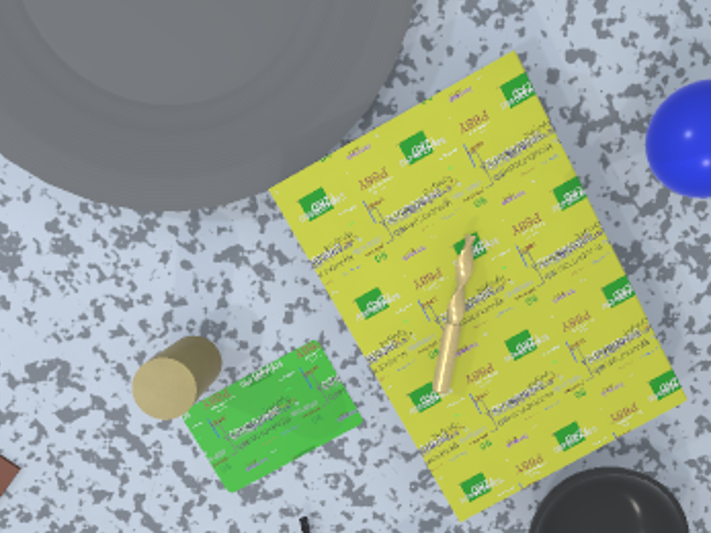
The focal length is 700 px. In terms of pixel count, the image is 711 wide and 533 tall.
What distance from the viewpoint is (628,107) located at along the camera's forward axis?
0.367 m

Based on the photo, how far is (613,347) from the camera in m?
0.344

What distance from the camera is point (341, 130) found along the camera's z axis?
1.160 feet

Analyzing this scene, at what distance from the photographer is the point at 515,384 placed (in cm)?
34.7

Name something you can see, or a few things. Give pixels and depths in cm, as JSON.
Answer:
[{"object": "cylinder", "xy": [177, 378], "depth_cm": 32.4}, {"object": "book", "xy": [525, 290], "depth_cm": 34.3}, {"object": "card", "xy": [273, 417], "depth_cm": 38.3}]

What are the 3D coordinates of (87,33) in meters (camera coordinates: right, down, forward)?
(-0.132, -0.114, 0.366)

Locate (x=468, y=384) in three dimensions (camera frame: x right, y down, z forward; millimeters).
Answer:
(57, 60, 347)

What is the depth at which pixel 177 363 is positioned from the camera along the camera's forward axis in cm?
32.4

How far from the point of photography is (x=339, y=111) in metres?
0.354

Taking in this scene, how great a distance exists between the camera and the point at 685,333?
14.78 inches

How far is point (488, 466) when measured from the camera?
13.79 inches
